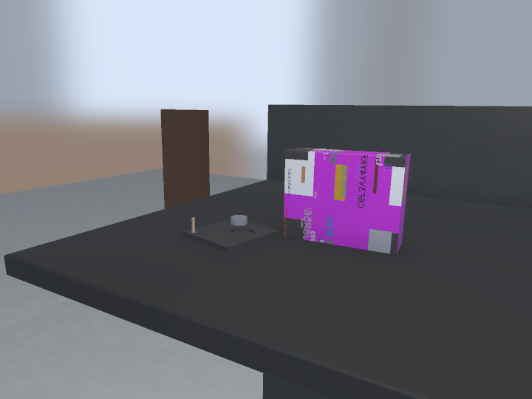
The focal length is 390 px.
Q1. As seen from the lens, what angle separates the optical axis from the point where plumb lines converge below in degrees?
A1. 77

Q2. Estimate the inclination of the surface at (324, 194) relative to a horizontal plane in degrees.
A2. 90

